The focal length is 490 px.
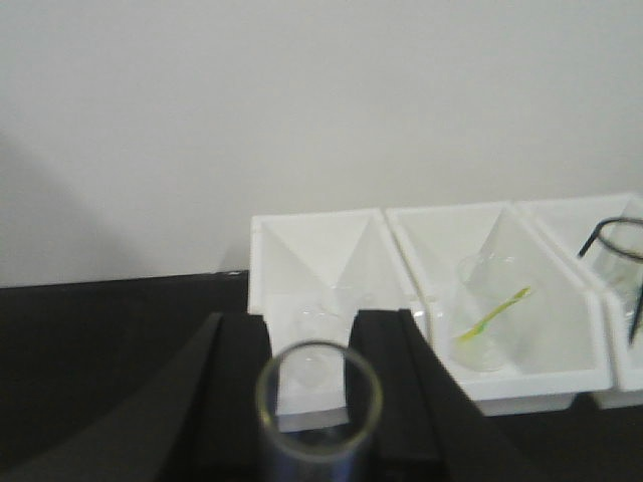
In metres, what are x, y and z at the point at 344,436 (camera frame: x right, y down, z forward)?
(0.005, 0.034, 0.077)

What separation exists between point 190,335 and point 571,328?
39.9 cm

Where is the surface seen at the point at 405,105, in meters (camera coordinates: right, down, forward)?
(0.113, -0.137, 0.591)

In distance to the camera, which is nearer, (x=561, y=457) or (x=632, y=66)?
(x=561, y=457)

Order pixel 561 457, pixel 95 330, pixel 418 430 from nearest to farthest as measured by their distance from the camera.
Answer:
1. pixel 418 430
2. pixel 561 457
3. pixel 95 330

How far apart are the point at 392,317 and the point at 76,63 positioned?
0.531 m

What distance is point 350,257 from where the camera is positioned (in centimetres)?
60.2

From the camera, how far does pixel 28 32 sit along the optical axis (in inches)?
20.21

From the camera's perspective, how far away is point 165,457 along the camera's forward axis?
0.066 metres

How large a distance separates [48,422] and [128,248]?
0.229 m

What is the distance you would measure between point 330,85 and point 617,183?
1.370 ft

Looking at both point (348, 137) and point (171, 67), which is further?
point (348, 137)

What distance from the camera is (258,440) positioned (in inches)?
3.03

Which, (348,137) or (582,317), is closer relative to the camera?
(582,317)

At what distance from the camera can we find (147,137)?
578 millimetres

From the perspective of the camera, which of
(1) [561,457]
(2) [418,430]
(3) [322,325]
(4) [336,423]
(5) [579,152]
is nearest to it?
(2) [418,430]

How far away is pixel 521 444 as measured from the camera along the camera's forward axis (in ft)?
1.440

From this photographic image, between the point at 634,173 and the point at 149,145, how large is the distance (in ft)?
2.067

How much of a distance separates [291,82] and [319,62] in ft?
0.127

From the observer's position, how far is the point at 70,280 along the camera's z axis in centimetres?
66.0

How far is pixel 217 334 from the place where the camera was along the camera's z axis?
108mm

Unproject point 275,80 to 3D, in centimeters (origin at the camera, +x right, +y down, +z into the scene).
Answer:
(-3.9, -15.8, 56.2)

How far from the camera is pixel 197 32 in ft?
1.738
